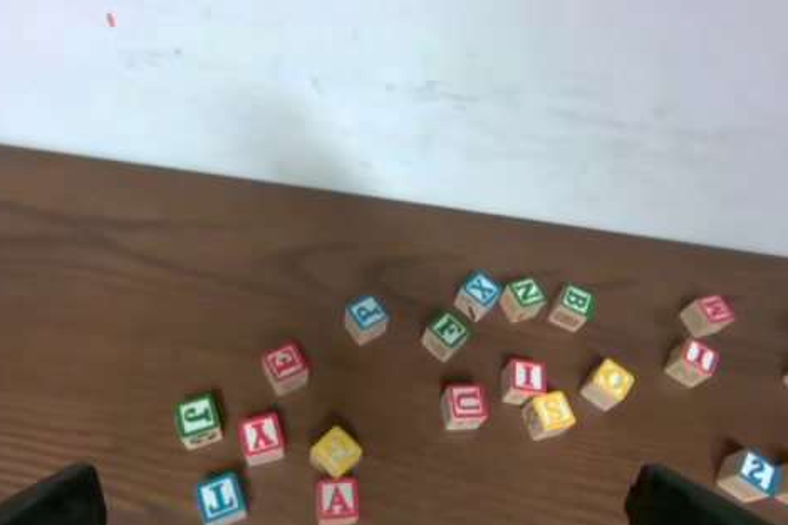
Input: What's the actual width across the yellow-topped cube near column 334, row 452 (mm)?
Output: 34mm, roughly.
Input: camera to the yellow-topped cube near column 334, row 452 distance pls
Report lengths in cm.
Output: Roughly 42.9cm.
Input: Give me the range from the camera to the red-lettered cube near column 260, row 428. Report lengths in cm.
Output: Its depth is about 43.1cm.
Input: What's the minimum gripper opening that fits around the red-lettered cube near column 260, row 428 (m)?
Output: Around 0.032m, I'd say.
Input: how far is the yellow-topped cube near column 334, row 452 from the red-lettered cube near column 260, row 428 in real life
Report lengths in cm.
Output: 6.1cm
